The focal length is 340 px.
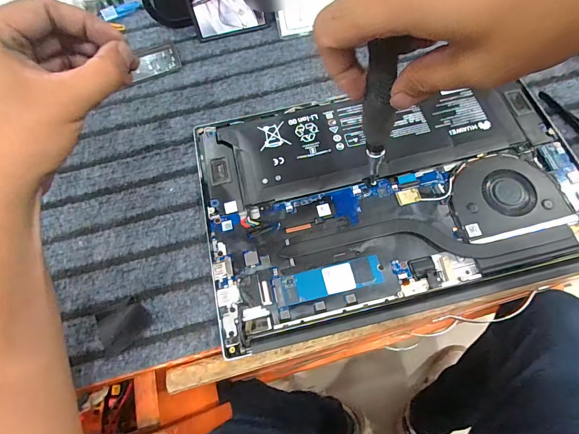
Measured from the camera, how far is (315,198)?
29.1 cm

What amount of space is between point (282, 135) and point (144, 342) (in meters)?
0.207

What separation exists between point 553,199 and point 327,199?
0.601ft

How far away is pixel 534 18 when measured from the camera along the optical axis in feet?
0.348

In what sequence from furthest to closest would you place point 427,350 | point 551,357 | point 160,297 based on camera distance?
1. point 427,350
2. point 551,357
3. point 160,297

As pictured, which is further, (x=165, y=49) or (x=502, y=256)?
(x=165, y=49)

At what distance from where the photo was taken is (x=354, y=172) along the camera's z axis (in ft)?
0.974

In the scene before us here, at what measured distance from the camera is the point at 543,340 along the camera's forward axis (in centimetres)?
49.6

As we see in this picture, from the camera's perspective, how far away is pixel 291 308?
25.4 centimetres

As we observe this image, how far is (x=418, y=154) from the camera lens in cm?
30.2

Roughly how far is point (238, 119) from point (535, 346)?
534mm

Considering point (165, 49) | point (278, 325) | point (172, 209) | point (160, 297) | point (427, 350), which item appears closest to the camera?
point (278, 325)

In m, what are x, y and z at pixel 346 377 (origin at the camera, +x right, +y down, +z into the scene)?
(0.158, 0.441, 0.933)

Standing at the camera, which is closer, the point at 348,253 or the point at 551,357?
the point at 348,253

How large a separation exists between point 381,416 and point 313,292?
2.706 ft

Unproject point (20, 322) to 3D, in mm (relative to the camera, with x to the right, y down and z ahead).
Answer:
(-155, 61, 202)

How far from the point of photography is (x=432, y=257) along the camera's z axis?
266 mm

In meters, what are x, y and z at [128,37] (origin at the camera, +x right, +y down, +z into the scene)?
(-0.187, -0.209, 0.402)

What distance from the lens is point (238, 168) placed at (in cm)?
30.6

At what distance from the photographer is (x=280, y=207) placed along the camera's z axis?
290 mm

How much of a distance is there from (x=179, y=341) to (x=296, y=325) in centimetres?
9.1

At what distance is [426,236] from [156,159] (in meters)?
0.256

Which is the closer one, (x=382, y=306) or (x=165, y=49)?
(x=382, y=306)
